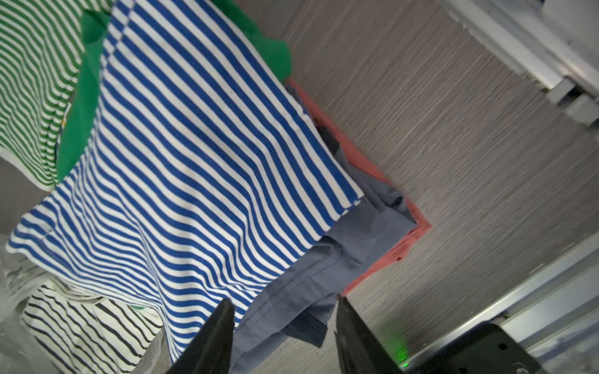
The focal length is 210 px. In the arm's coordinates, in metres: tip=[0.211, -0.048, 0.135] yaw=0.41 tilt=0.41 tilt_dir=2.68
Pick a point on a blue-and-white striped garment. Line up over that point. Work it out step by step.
Blue-and-white striped garment: at (206, 186)
Going straight down, the gripper lands at: (317, 249)
Gap right in the picture ≈ -0.074 m
Gap up in the picture ≈ 0.043 m
Picture right, in the arm's axes = (cos(yaw), sin(yaw)) = (cos(0.41), sin(0.41)) = (0.917, 0.399)
Picture up, in the arm's axes = (-sin(yaw), cos(yaw)) = (-0.399, 0.917)
Move = gap right · picture right + gap up · picture up = -0.074 · (0.917, 0.399) + 0.043 · (-0.399, 0.917) = (-0.085, 0.010) m
Goal = tip + move = (0.211, -0.048) + (-0.085, 0.010) = (0.126, -0.038) m
Length of the move = √((-0.085)² + 0.010²) = 0.086 m
Lined up before the move (within 0.02 m)? 0.086 ≥ 0.02, so no
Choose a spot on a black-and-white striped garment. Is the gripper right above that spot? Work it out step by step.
Black-and-white striped garment: at (94, 338)
Going straight down, the gripper lands at: (317, 249)
Gap right in the picture ≈ -0.339 m
Gap up in the picture ≈ -0.192 m
Picture right, in the arm's axes = (cos(yaw), sin(yaw)) = (cos(0.41), sin(0.41)) = (0.917, 0.399)
Picture up, in the arm's axes = (-sin(yaw), cos(yaw)) = (-0.399, 0.917)
Move = gap right · picture right + gap up · picture up = -0.339 · (0.917, 0.399) + (-0.192) · (-0.399, 0.917) = (-0.234, -0.311) m
Goal = tip + move = (0.211, -0.048) + (-0.234, -0.311) = (-0.023, -0.359) m
Length of the move = √((-0.234)² + (-0.311)²) = 0.389 m
Lined up (within 0.02 m)? 0.389 ≥ 0.02, so no
